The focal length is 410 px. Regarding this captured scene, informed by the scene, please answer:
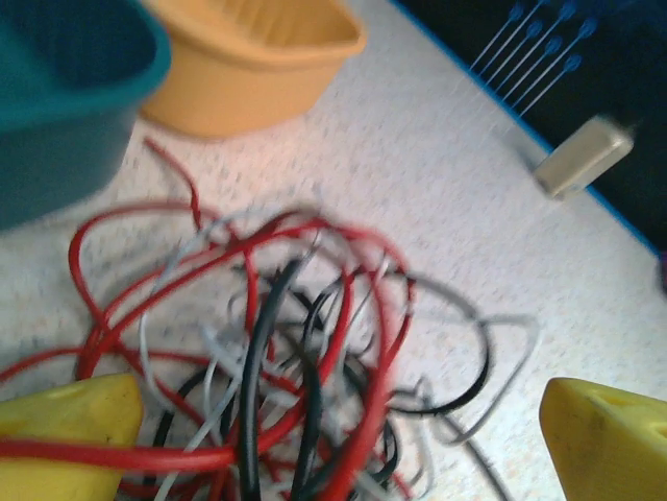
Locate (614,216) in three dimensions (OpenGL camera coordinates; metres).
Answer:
(0.369, 0.044, -0.528)

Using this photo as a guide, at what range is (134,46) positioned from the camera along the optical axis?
15.5cm

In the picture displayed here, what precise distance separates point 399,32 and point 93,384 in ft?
1.899

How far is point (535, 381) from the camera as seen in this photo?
24.4 cm

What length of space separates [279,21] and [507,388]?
0.291m

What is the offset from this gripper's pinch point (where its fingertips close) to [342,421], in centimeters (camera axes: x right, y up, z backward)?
(0.2, -3.5, -7.0)

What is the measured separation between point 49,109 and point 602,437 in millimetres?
145

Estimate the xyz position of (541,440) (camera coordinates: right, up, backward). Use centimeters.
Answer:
(11.2, -10.3, -21.6)

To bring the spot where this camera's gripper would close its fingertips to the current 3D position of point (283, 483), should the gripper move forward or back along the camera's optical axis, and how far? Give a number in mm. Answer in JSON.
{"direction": "forward", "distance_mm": 40}

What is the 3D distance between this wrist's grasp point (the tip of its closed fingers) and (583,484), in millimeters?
51

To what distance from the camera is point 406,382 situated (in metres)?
0.196

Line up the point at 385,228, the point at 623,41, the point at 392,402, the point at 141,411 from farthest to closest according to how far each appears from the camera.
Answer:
the point at 623,41, the point at 385,228, the point at 392,402, the point at 141,411

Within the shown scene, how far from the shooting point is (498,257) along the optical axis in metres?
0.313

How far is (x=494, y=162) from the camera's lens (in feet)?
1.409

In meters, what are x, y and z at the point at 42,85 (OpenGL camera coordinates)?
(-0.134, 0.076, -0.185)

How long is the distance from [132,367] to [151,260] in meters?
0.048

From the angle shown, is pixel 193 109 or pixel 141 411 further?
pixel 193 109

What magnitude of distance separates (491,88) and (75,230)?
639 millimetres

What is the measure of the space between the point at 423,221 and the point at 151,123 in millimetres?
184

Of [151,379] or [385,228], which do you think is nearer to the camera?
[151,379]

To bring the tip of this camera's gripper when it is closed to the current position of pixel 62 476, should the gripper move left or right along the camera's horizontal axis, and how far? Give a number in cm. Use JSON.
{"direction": "left", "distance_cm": 4.8}

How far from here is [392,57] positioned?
0.469 m

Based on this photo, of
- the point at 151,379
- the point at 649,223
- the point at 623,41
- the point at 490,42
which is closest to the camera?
the point at 151,379

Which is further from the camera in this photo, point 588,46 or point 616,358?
point 588,46

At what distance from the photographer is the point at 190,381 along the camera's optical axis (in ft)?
0.470

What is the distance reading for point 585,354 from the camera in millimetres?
291

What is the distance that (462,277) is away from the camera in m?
0.273
